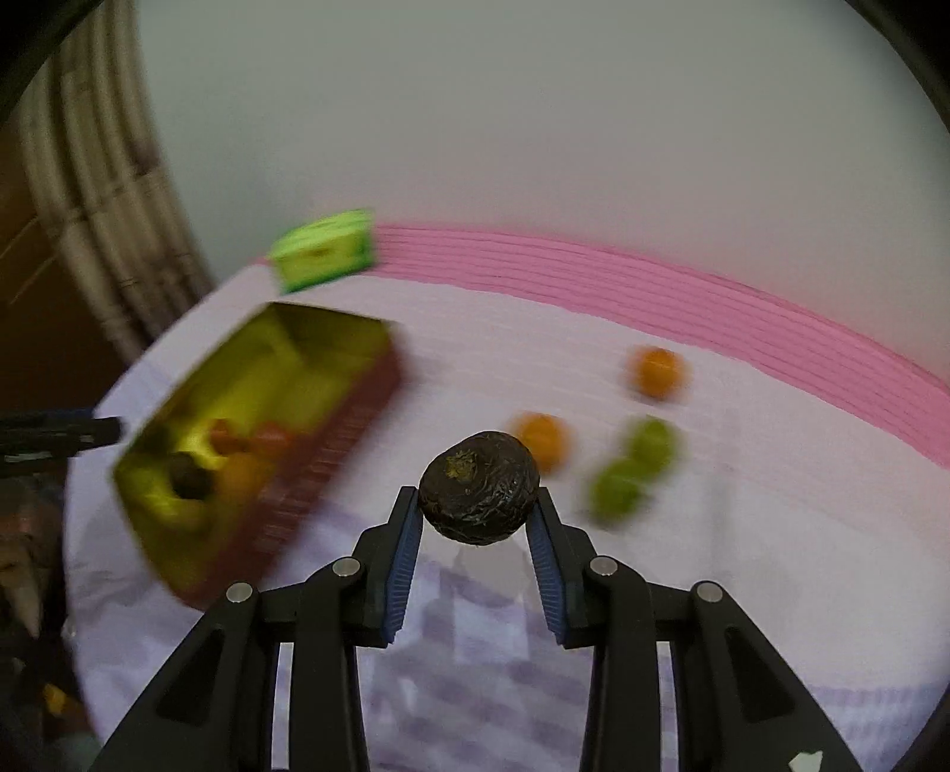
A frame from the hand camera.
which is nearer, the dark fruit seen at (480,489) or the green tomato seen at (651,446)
Looks like the dark fruit.

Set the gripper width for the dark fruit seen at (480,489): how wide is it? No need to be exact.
That'd be about 4 cm.

